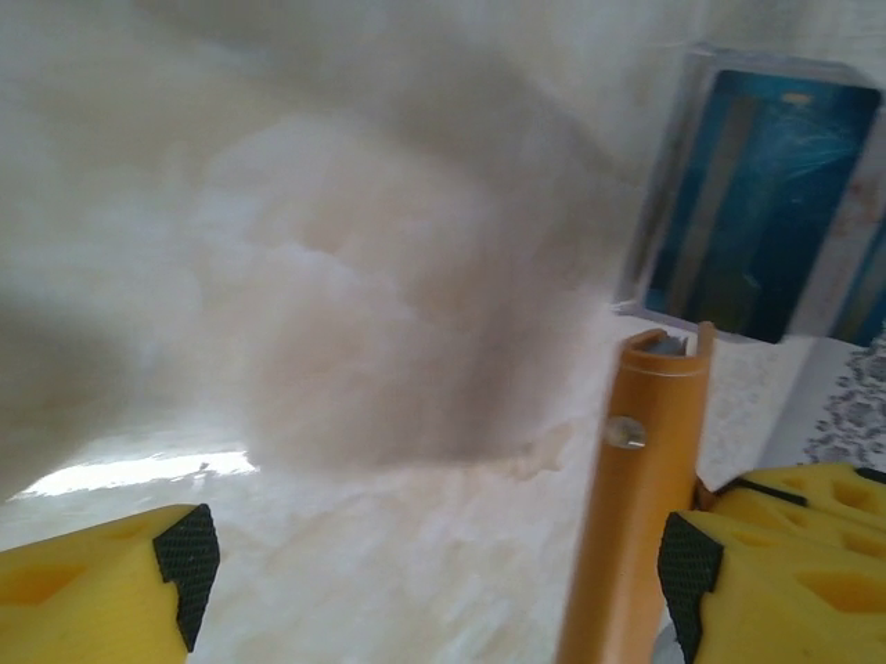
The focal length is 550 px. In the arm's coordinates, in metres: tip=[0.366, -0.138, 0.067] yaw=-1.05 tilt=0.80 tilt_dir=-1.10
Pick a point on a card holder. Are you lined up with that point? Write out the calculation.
Card holder: at (762, 201)
Where the gripper would land, going straight down: (277, 409)
Error right in the picture ≈ 0.179 m
Error up in the picture ≈ 0.025 m
Picture right, in the arm's axes = (cos(yaw), sin(yaw)) = (cos(-1.05), sin(-1.05)) = (0.498, -0.867)
Picture up, in the arm's axes = (-sin(yaw), cos(yaw)) = (0.867, 0.498)
Move = error right · picture right + error up · picture up = 0.179 · (0.498, -0.867) + 0.025 · (0.867, 0.498) = (0.111, -0.143) m
New position = tip + move = (0.366, -0.138) + (0.111, -0.143) = (0.477, -0.281) m
Length of the move = √(0.111² + (-0.143)²) = 0.181 m
Lined up (within 0.02 m)? 0.181 ≥ 0.02, so no
